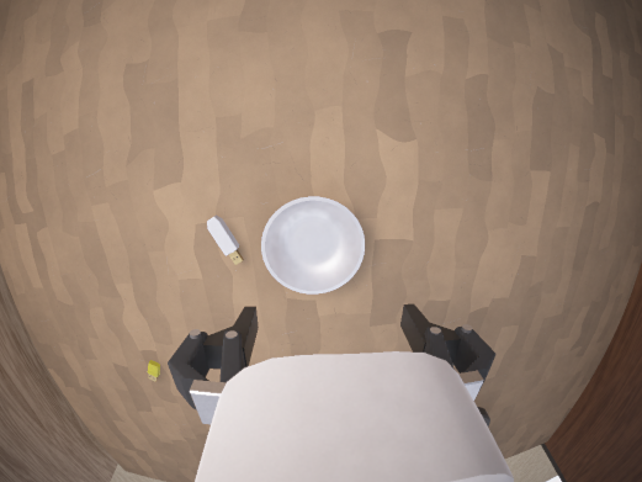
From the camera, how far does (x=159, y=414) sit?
333 mm

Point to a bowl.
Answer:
(313,245)

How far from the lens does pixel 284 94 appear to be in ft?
0.700

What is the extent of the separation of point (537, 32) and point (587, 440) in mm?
744

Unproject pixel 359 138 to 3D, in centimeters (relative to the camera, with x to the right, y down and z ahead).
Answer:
(3.1, -8.4, 22.8)

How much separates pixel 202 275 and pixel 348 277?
0.450 ft

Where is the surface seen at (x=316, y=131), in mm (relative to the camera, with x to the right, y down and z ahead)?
(-4, -89, 225)

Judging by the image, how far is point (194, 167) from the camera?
0.228 metres

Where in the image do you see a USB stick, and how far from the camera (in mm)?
(153,370), 292 mm

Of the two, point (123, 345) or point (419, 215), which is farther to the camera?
point (123, 345)

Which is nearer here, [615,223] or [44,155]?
[44,155]

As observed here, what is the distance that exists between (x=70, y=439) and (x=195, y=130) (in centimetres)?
63.9

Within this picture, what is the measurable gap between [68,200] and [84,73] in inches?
5.29

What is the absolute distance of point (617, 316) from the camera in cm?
32.4

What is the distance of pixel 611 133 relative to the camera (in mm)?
222

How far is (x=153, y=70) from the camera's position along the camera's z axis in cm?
19.6

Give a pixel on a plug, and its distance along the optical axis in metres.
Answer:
[224, 238], 0.239 metres

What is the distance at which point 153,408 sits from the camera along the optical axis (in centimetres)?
32.9

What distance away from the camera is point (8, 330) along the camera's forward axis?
259mm

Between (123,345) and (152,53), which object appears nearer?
(152,53)
